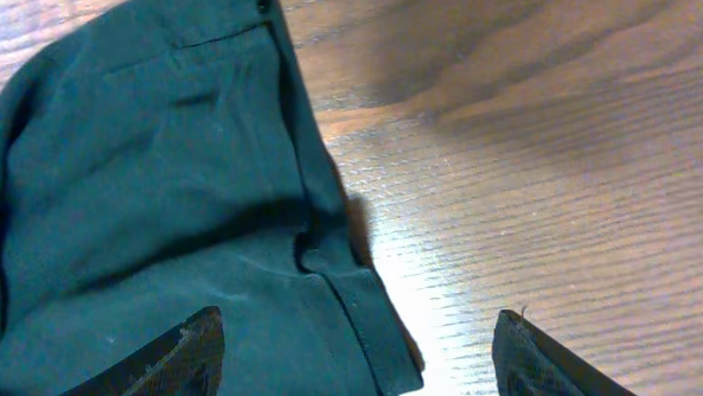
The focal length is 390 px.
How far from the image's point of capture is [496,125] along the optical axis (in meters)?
0.172

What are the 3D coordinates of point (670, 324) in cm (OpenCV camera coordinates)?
(14.6, 5.8, 17.1)

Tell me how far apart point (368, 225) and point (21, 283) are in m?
0.194

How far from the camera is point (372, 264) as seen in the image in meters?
0.188

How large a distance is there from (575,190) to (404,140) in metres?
0.080

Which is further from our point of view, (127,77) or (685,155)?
(127,77)

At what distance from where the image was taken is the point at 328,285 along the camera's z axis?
0.190m

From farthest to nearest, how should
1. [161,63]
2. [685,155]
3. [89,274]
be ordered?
[89,274], [161,63], [685,155]

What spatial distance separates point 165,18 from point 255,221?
0.348 feet

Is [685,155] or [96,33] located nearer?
[685,155]

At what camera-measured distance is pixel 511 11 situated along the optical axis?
165mm

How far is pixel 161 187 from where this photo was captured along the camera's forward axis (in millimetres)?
196

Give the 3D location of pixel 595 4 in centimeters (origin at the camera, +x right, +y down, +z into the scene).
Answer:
(10.4, -8.2, 15.9)

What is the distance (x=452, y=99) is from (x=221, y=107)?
109 mm

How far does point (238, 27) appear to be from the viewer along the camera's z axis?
180 millimetres

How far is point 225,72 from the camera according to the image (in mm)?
183

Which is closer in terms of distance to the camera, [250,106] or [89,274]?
[250,106]

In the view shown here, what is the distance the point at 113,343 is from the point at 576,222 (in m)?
0.246

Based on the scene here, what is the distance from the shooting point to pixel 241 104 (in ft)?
0.605

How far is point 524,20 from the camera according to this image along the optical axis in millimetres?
164

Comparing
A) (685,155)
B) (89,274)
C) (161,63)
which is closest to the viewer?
(685,155)

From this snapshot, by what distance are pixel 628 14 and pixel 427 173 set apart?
0.350 ft

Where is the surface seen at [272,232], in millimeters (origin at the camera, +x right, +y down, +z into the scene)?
(-39, 17, 190)
